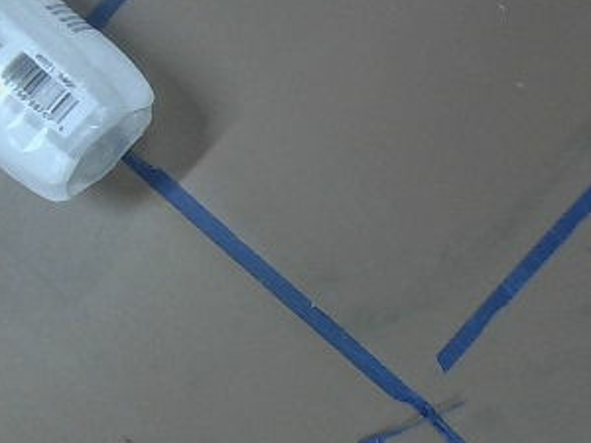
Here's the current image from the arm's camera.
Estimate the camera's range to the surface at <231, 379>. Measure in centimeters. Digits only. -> 46.9
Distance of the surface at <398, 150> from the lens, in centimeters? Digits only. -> 45.9
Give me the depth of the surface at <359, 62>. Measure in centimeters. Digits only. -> 45.9
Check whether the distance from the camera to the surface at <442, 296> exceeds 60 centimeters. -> no
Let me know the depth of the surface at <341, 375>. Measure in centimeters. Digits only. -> 46.5
